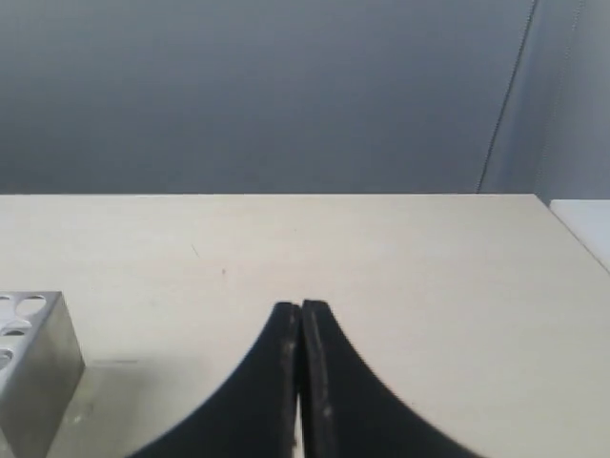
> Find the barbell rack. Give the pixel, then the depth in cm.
No barbell rack in view, so I can't say.
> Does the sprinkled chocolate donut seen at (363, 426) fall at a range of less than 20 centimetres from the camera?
There isn't a sprinkled chocolate donut in this view.
> Compare point (557, 109) with point (583, 431): which one is closer to the camera?
Point (583, 431)
> What distance separates the rack seen at (33, 367) from the camera?
Approximately 33.4 centimetres
